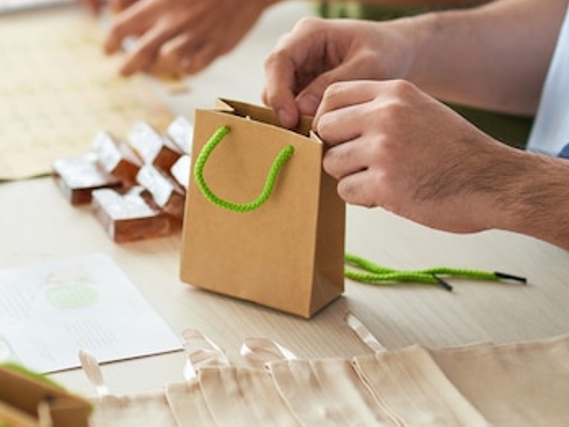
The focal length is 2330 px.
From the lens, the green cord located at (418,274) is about 165 cm away.
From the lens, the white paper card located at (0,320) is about 159 cm away.
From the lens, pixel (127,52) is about 199 cm away.
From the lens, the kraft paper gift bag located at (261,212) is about 158 cm away.
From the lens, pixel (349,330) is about 159 cm away.
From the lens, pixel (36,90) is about 196 cm away.
